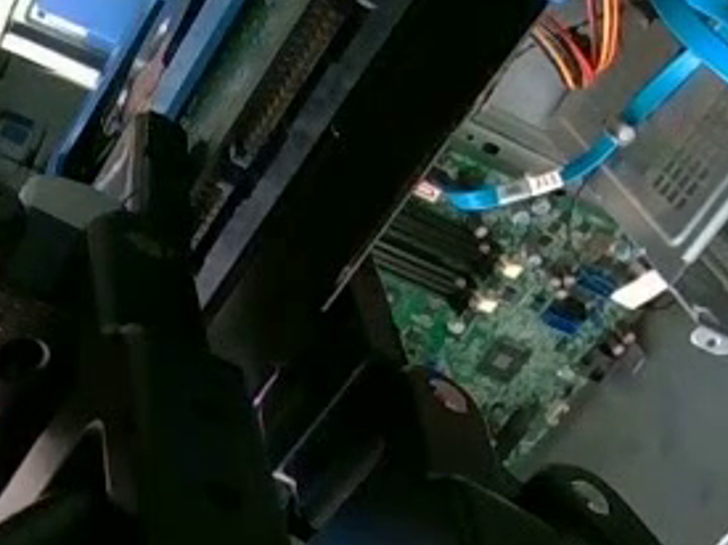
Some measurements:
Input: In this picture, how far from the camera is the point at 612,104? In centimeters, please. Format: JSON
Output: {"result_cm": 45.1}
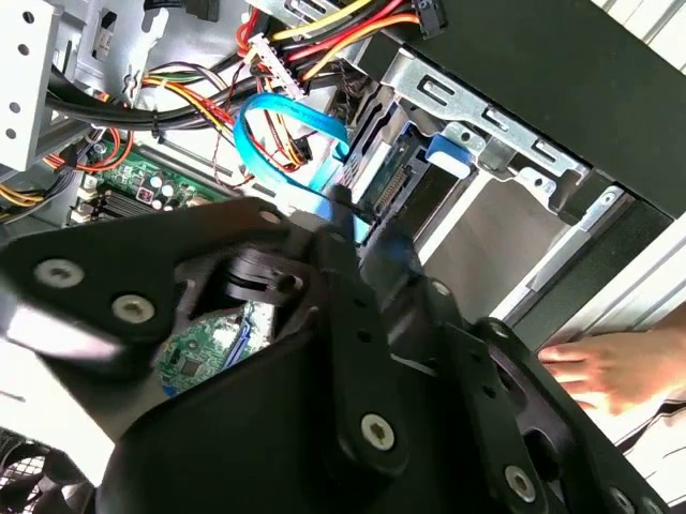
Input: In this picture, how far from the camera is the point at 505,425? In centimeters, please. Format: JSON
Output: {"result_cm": 7.8}
